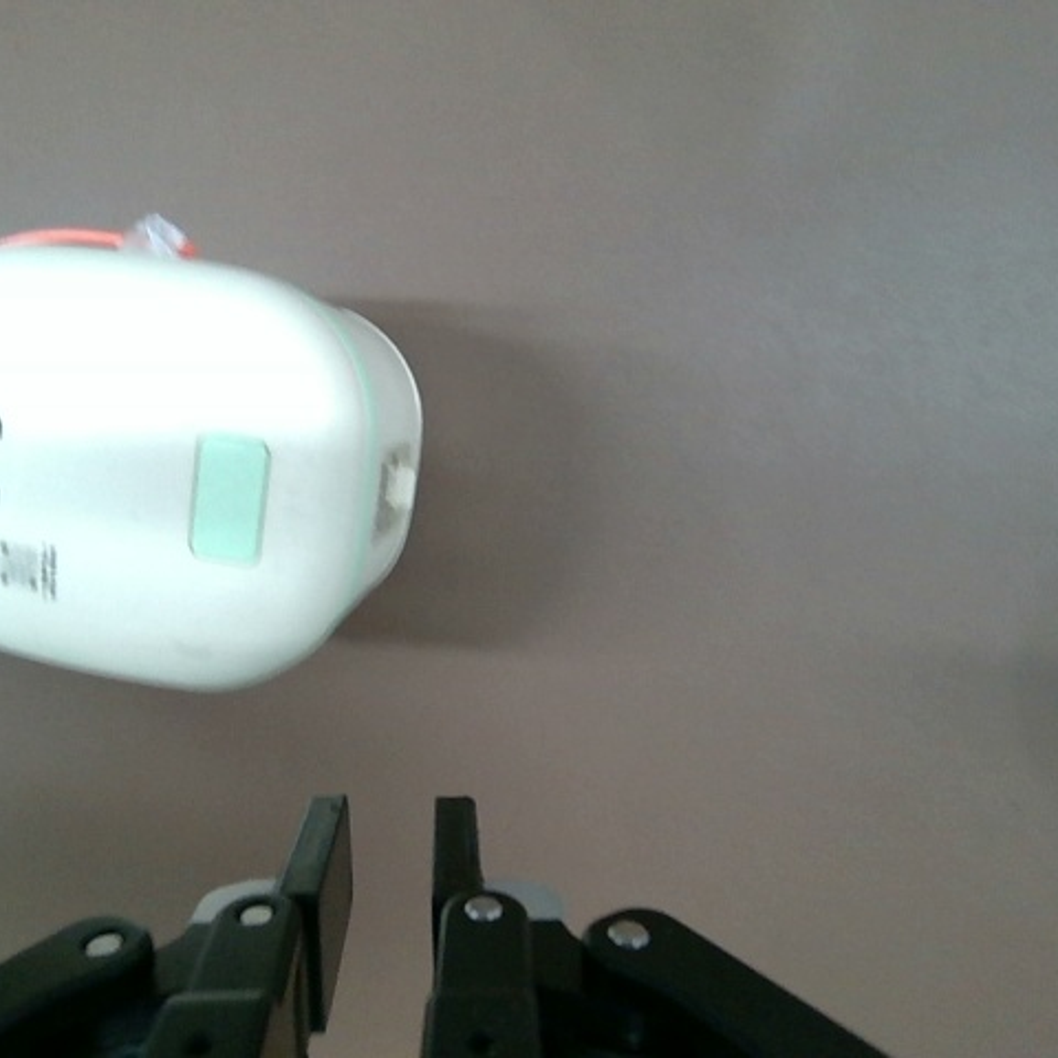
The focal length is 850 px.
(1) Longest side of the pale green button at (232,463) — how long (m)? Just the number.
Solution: 0.045
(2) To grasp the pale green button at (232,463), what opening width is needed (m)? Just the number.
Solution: 0.025
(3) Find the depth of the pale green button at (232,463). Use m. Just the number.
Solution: 0.295
